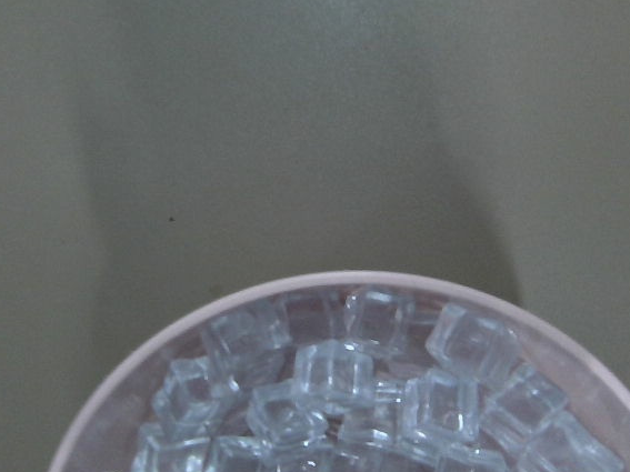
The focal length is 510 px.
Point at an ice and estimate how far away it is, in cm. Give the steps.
Pixel: (472, 344)
Edges: (434, 329), (515, 363)
Apparent size = sqrt((515 - 434)^2 + (363 - 329)^2) = 88 px
Physical size: about 2.9 cm
Distance = focal length * physical size / apparent size = 510 * 2.9 / 88 = 16.8 cm
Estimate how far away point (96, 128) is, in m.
0.241
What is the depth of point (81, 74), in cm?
23.9
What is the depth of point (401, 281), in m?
0.144
